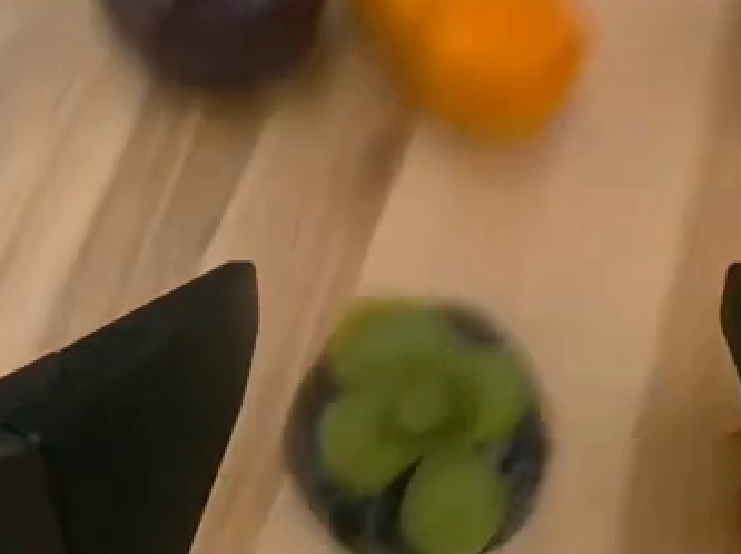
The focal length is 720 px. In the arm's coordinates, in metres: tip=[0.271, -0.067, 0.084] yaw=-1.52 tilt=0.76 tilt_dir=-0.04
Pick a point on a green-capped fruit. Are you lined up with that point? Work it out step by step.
Green-capped fruit: pixel (417, 430)
Spot straight below the gripper: (471, 343)
Error right in the picture ≈ -0.011 m
Error up in the picture ≈ -0.017 m
Picture right, in the arm's axes = (cos(yaw), sin(yaw)) = (cos(-1.52), sin(-1.52)) = (0.051, -0.999)
Picture up, in the arm's axes = (-sin(yaw), cos(yaw)) = (0.999, 0.051)
Move = error right × picture right + error up × picture up = -0.011 × (0.051, -0.999) + (-0.017) × (0.999, 0.051) = (-0.018, 0.010) m
Target = tip + move = (0.271, -0.067) + (-0.018, 0.010) = (0.253, -0.057) m
Length of the move = √((-0.018)² + 0.010²) = 0.021 m
Lined up (within 0.02 m)? 0.021 ≥ 0.02, so no
